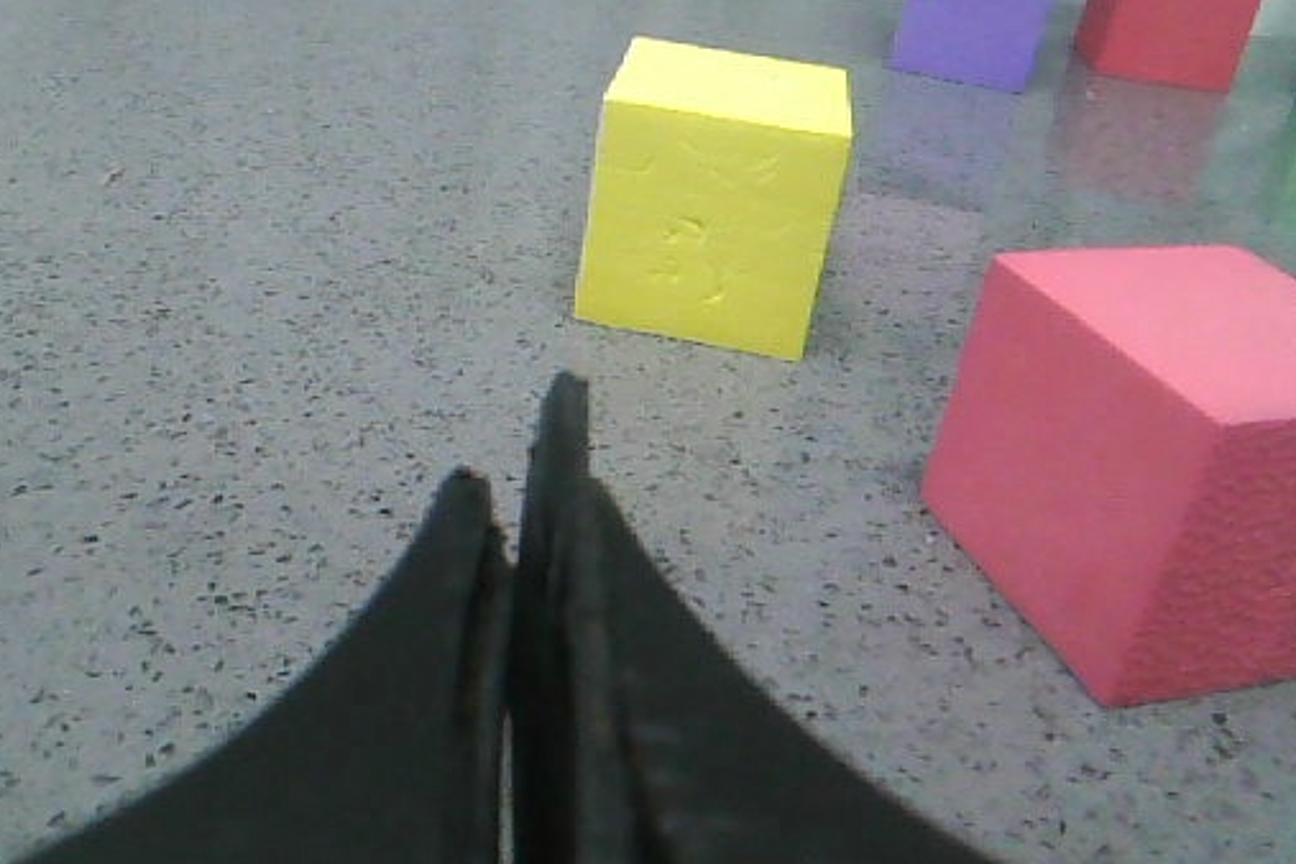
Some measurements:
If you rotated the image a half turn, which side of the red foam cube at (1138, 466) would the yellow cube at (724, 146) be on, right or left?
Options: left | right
right

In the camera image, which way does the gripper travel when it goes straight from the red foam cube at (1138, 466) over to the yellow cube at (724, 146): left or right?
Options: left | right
left

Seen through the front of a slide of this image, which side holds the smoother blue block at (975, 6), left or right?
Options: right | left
right

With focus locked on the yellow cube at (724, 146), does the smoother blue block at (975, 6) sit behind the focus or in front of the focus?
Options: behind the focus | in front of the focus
behind the focus

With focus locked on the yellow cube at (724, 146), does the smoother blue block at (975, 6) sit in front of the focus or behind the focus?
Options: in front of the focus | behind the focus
behind the focus

